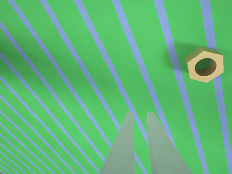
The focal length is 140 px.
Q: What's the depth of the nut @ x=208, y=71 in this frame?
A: Around 14.7 cm.
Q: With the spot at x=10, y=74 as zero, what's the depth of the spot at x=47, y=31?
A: -6.3 cm.
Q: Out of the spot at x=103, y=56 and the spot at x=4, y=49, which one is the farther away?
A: The spot at x=4, y=49 lies farther out.
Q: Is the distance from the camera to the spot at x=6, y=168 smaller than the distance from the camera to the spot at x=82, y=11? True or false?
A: false
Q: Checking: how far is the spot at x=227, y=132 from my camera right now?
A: Roughly 19.0 cm from the viewpoint.
